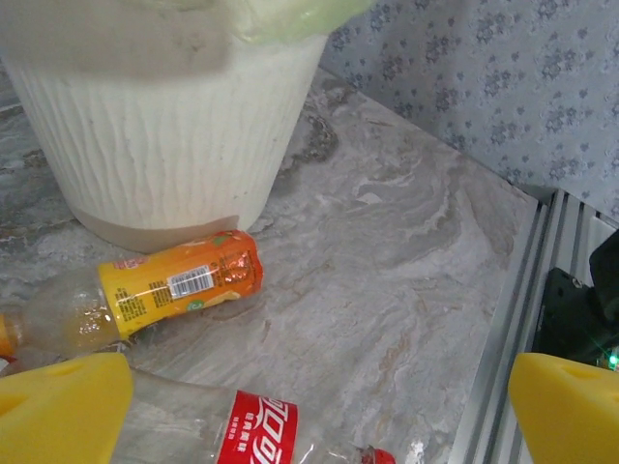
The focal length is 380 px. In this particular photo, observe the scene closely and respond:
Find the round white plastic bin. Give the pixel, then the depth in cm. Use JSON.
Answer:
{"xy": [164, 145], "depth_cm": 25.0}

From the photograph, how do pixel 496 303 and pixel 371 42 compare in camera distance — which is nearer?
pixel 496 303

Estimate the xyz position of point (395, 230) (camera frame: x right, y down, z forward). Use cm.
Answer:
(10.3, -0.3, 48.3)

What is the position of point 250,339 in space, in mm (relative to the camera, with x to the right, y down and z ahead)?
(-57, 98, 345)

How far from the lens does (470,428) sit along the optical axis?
13.86 inches

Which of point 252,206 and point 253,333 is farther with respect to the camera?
point 252,206

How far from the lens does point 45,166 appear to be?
0.397 meters

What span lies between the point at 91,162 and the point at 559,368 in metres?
0.298

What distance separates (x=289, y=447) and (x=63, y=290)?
195 millimetres

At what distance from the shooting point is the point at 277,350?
345 mm

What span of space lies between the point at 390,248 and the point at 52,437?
0.417 metres

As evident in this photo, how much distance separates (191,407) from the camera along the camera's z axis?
0.297 metres

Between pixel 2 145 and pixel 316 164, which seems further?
pixel 316 164

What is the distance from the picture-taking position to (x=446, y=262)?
1.554ft

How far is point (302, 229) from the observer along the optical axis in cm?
44.2

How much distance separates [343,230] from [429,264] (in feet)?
0.373

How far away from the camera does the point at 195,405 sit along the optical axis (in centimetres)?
29.9

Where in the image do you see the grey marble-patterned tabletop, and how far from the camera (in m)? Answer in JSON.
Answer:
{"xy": [387, 280], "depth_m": 0.430}

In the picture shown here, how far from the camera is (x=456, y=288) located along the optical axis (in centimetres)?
45.2
